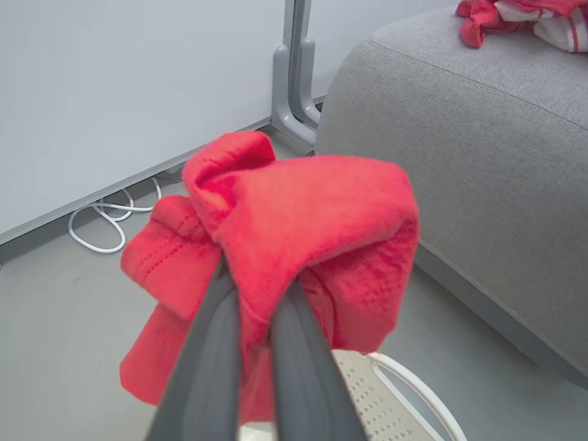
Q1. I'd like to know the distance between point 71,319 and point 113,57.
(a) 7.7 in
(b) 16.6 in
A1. b

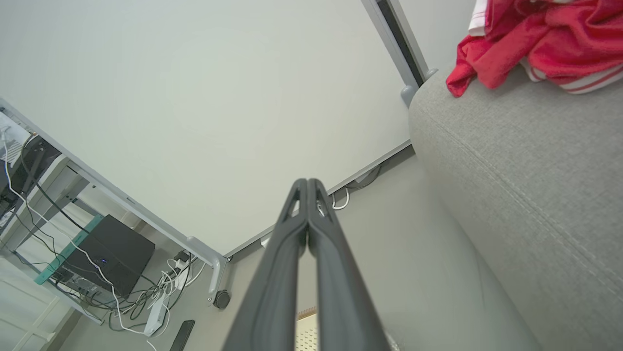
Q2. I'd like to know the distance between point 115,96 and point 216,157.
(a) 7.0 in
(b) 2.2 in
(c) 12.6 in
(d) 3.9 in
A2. c

